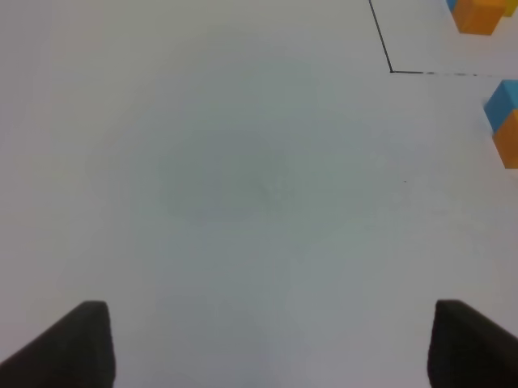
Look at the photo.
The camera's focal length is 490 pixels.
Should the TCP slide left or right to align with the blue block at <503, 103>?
right
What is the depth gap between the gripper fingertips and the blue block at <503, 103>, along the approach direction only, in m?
0.368 meters
